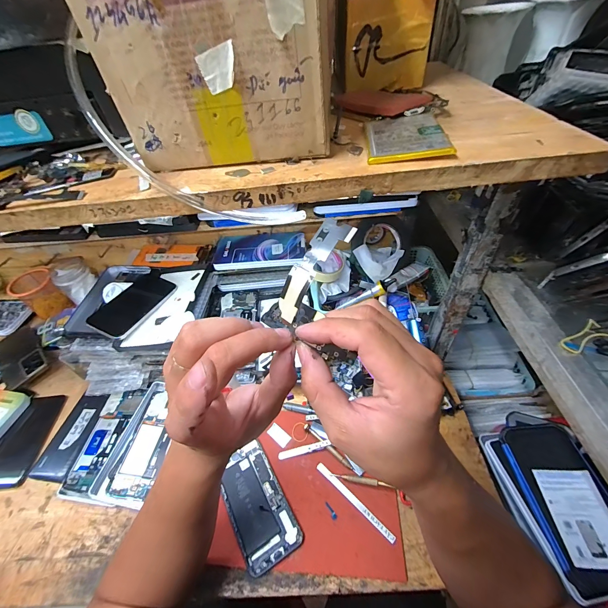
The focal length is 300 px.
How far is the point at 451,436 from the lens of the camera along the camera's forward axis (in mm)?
458

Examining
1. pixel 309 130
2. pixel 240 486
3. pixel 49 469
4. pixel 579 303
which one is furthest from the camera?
pixel 49 469

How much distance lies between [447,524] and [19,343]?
2.677 feet

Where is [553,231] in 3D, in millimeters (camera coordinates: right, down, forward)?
(305, -89, 363)

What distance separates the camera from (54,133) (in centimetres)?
30.2

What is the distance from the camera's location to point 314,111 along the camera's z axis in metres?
0.228

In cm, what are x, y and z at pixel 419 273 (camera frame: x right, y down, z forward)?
(24.2, -6.4, 62.2)

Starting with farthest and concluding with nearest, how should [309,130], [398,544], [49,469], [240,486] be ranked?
[49,469] > [240,486] > [398,544] > [309,130]

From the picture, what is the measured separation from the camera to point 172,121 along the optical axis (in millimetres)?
237

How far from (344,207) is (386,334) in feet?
1.352

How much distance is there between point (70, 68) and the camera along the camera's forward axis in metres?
0.237

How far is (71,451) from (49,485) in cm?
4.9

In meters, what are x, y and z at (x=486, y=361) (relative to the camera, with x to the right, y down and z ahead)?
(0.384, 0.120, 0.625)

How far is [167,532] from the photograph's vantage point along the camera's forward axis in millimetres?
271

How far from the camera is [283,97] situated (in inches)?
8.75

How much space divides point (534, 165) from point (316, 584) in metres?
0.485

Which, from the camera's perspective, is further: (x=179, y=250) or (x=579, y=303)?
(x=179, y=250)

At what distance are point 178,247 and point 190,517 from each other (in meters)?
0.520

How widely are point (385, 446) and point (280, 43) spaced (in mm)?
268

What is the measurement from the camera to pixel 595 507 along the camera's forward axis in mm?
362

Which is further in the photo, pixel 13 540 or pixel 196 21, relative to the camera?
pixel 13 540

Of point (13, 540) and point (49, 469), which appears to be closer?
point (13, 540)

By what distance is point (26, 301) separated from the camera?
68.3 cm
